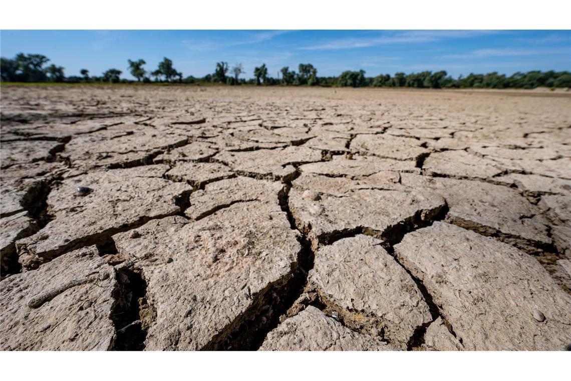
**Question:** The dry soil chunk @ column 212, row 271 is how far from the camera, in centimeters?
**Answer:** Roughly 43.2cm

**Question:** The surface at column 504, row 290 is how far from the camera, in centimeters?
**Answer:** Roughly 41.3cm

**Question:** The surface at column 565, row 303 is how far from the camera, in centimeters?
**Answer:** Roughly 39.8cm

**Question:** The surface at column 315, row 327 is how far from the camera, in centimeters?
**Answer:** Roughly 36.3cm

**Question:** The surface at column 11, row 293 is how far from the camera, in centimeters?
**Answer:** Roughly 39.7cm

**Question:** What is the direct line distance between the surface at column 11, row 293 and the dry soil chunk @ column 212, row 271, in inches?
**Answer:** Roughly 10.1in

